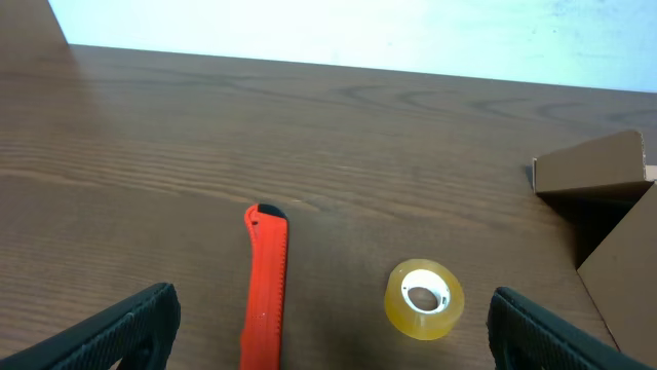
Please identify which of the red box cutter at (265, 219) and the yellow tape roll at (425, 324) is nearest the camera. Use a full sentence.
Of the yellow tape roll at (425, 324) and the red box cutter at (265, 219), the one nearer the lens is the yellow tape roll.
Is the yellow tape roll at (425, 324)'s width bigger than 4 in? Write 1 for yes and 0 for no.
0
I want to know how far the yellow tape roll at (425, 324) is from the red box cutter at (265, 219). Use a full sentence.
The straight-line distance between the yellow tape roll at (425, 324) and the red box cutter at (265, 219) is 14.8 cm.
